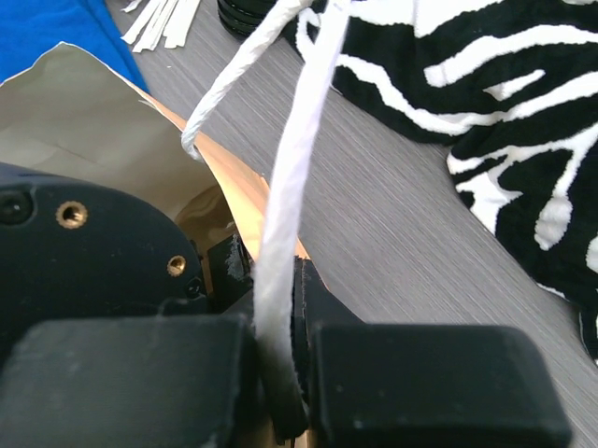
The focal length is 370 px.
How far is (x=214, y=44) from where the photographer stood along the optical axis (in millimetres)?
478

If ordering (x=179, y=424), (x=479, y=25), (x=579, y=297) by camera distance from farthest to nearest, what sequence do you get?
(x=579, y=297)
(x=479, y=25)
(x=179, y=424)

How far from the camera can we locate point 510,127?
35.3 cm

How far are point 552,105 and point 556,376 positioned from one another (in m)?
0.286

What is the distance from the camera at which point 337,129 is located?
45.5 centimetres

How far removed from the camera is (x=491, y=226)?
0.426m

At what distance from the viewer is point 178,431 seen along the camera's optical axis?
29 mm

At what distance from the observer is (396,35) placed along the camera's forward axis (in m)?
0.398

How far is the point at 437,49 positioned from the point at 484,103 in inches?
2.95

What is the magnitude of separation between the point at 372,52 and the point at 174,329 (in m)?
0.453

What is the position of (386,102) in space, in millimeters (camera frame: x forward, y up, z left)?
(436, 145, -103)

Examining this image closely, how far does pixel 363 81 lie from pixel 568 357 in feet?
1.277

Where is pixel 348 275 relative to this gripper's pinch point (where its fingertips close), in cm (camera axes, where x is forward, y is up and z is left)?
(25.9, -4.0, -5.6)

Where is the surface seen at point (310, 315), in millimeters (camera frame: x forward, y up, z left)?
(88, -22, -2)

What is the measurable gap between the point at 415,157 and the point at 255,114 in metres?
0.205

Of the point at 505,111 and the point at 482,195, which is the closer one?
the point at 505,111

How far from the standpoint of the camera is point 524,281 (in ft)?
1.370

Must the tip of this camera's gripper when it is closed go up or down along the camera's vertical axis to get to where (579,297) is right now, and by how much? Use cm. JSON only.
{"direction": "down", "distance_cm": 6.2}

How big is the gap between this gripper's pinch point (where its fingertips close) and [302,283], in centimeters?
3.7

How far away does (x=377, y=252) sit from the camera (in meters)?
0.417

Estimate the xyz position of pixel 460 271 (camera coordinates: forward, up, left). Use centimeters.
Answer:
(41.7, -5.4, -18.3)

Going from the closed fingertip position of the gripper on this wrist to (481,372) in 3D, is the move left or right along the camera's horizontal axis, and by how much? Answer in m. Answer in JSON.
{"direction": "right", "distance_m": 0.019}

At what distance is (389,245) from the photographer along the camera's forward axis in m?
0.420

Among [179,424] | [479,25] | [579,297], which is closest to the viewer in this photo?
[179,424]

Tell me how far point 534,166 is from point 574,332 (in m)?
0.200

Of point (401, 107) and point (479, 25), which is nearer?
point (479, 25)
